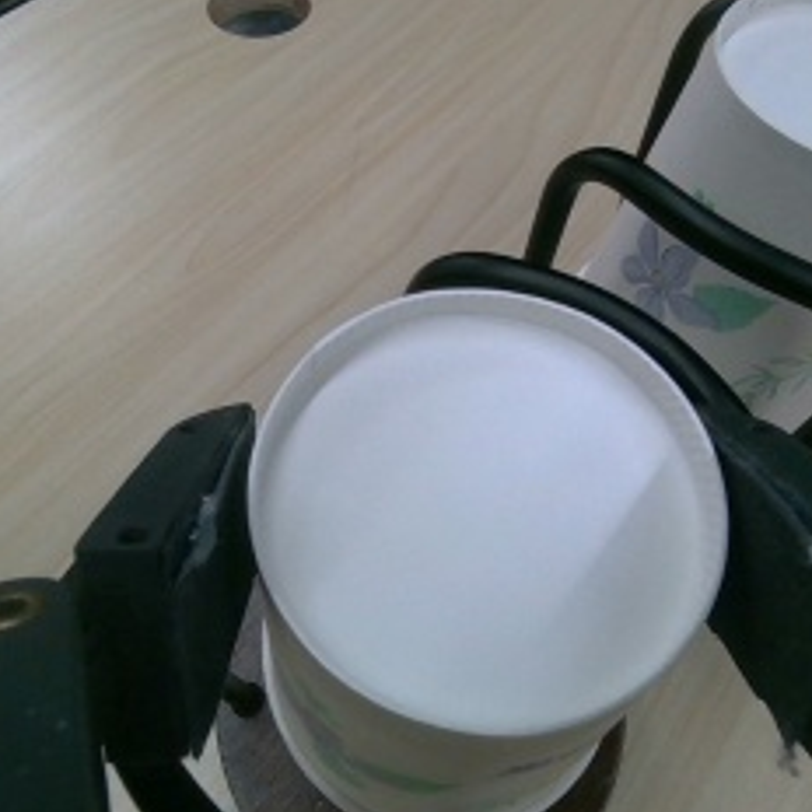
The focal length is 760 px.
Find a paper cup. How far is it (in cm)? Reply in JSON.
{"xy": [484, 488], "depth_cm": 8.7}
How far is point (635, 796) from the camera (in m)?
0.198
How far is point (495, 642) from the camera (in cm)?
7.9
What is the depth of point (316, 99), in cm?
32.8
